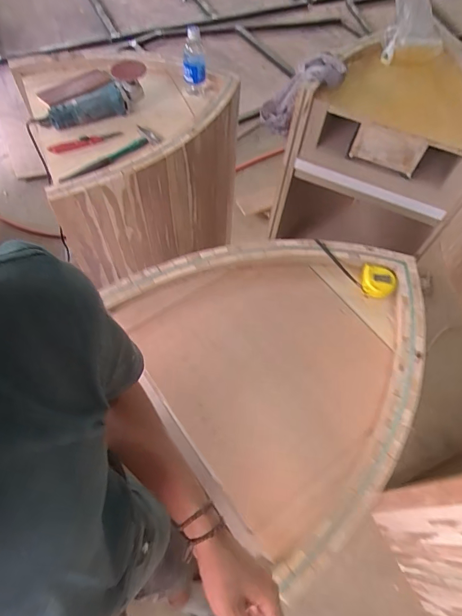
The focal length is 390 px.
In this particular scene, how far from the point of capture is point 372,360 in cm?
78.4

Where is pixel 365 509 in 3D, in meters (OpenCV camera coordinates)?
(0.213, 0.320, 0.625)

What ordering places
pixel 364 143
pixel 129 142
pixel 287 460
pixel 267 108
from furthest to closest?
1. pixel 267 108
2. pixel 364 143
3. pixel 129 142
4. pixel 287 460

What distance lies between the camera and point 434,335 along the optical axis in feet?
6.867

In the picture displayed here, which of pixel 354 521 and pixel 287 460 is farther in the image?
pixel 287 460

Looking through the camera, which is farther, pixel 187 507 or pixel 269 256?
pixel 269 256

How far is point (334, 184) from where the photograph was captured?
5.091 ft

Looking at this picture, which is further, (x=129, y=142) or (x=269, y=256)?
(x=129, y=142)

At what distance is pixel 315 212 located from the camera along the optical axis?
5.765ft

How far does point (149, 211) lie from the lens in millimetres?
1150

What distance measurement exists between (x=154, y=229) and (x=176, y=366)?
599 millimetres

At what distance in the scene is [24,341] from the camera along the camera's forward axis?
0.199 meters

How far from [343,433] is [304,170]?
115.8 centimetres

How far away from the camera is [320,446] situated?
2.297ft

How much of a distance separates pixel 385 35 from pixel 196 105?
30.34 inches

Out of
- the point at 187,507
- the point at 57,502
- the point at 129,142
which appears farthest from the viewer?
the point at 129,142

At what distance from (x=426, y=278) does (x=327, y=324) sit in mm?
1712

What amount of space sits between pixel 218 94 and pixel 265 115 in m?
0.331

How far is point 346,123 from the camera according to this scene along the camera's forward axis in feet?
4.360

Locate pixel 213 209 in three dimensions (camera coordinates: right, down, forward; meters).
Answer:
(-0.071, -0.393, 1.564)

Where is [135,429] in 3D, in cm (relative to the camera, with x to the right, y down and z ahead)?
(-11.0, 14.0, 45.5)

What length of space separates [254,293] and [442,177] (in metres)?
0.893

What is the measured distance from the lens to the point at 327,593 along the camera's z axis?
4.415 feet
